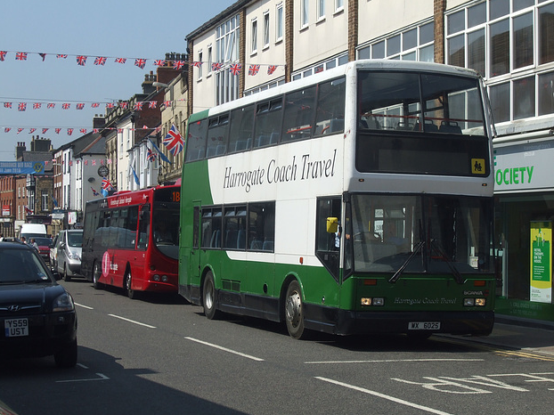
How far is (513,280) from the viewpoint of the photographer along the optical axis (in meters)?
18.7

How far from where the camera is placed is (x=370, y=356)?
12470 millimetres

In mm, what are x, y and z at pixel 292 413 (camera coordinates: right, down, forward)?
(142, 1879, 7936)

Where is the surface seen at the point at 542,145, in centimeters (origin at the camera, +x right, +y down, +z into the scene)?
(531, -124, 1740)

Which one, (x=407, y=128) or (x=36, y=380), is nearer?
(x=36, y=380)

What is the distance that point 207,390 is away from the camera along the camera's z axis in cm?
916

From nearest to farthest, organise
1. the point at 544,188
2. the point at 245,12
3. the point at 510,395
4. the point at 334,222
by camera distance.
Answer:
the point at 510,395, the point at 334,222, the point at 544,188, the point at 245,12

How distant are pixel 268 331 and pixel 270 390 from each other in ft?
23.2

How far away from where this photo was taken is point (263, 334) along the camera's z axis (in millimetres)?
15639

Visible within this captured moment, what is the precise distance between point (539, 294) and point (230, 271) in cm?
628

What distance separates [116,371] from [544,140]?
10488 mm

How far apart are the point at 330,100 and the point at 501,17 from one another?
737 centimetres

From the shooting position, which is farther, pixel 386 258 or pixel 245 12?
pixel 245 12

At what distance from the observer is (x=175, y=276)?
24110mm

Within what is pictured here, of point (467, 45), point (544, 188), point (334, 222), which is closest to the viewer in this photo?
point (334, 222)

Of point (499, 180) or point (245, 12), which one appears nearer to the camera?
point (499, 180)

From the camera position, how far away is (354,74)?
13246 mm

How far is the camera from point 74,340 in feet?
34.3

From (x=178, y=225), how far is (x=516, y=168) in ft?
32.6

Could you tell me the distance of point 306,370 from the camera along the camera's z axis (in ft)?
35.5

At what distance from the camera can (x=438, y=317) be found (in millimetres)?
13268

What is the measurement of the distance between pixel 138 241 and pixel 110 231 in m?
3.81

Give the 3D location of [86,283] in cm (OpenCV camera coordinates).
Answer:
(-770, 308, 3521)
